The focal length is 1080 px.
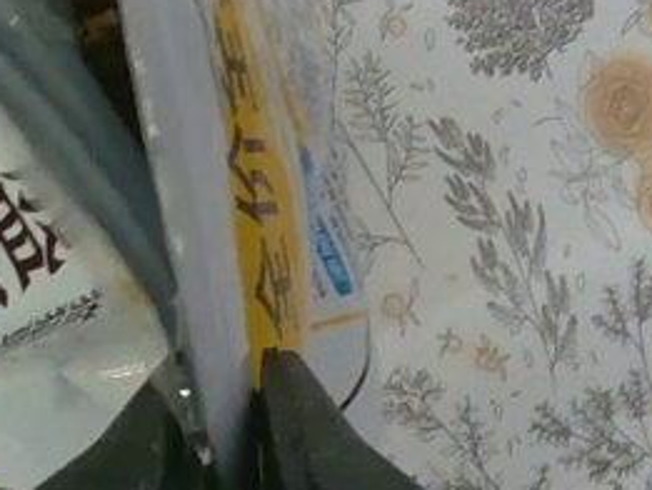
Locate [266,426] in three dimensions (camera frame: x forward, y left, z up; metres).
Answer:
(0.117, 0.007, -0.020)

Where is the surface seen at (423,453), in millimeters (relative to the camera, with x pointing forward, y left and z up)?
(408, -35, -78)

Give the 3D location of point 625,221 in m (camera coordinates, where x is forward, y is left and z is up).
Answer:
(0.439, -0.118, 0.009)

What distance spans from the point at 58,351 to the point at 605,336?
0.900 feet

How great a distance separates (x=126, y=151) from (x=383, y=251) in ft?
0.97

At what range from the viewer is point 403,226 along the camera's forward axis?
414 mm

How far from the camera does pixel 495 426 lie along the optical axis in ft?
1.37

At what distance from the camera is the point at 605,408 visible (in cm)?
43.0

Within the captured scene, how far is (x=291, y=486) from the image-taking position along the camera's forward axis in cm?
9.6

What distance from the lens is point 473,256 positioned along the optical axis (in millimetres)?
421

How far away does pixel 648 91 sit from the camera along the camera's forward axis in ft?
1.47

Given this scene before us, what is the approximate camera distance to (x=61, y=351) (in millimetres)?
210

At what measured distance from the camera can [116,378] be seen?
19.9 centimetres

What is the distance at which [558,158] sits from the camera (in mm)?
434
